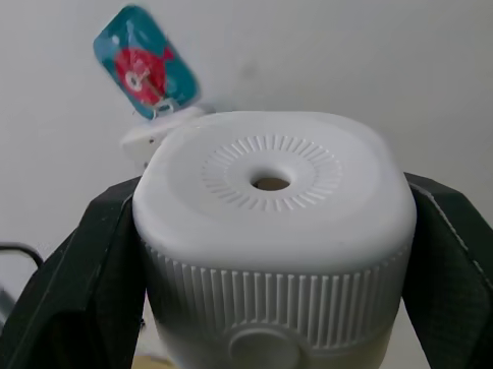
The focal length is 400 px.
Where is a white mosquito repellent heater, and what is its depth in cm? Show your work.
Position in the image: (276, 216)
Edge pixels: (145, 250), (408, 250)
Apparent size = 408 - 145 = 263 px
Physical size: about 4.6 cm
Distance = focal length * physical size / apparent size = 400 * 4.6 / 263 = 7.0 cm
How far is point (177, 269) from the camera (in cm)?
6.8
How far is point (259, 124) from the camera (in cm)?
10.2
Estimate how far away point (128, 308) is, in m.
0.071
